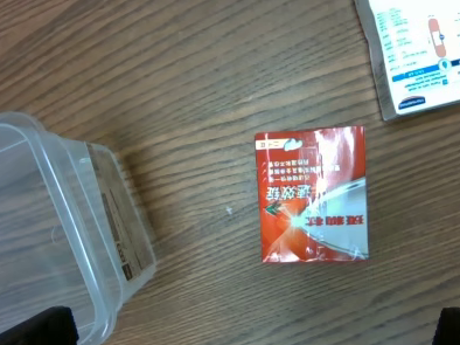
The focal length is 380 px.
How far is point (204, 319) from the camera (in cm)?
29.3
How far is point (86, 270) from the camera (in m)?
0.195
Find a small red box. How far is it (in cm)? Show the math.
Position in the image: (308, 160)
Endpoints: (309, 131), (314, 261)
Apparent size = √((314 - 309)² + (261 - 131)²) = 130 px
Real size ≈ 8.4 cm
Distance from the camera = focal length · real size / apparent size = 380 · 8.4 / 130 = 24.6 cm
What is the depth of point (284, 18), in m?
0.269
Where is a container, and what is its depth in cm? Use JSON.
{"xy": [15, 239], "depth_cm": 31.0}
